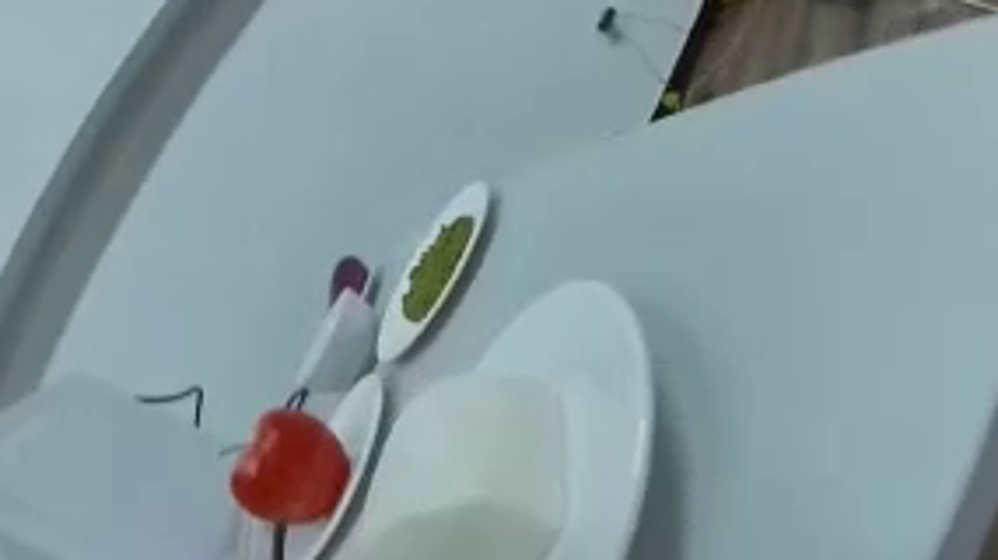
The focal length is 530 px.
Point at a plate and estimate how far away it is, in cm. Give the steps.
Location: (400, 337)
Opposite edges: (383, 362), (482, 185)
Size in pixels = sqrt((482 - 383)^2 + (362 - 185)^2) = 203 px
Physical size: about 15.2 cm
Depth = focal length * physical size / size in pixels = 530 * 15.2 / 203 = 39.7 cm
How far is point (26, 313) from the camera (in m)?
1.122
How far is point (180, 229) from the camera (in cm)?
124.4
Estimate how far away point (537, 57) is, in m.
1.521
